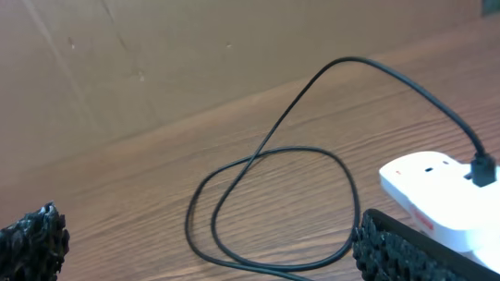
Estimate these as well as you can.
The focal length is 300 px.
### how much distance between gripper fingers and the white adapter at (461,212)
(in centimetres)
20.8

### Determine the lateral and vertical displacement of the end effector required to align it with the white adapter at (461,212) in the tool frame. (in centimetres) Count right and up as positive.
[17.1, -7.8]

